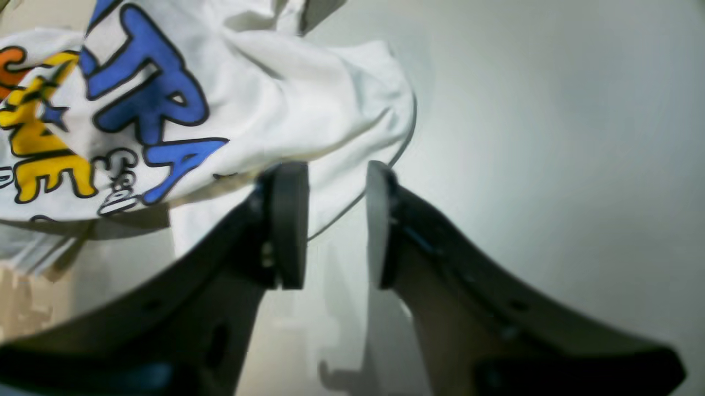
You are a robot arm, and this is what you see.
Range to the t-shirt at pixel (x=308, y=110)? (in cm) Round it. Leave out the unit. 20
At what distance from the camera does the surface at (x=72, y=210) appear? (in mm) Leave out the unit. 214
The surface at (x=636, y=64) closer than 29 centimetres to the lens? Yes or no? yes
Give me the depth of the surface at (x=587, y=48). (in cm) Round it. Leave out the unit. 17
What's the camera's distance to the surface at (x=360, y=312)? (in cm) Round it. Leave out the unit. 19
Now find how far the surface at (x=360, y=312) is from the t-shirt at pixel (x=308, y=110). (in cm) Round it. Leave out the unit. 14
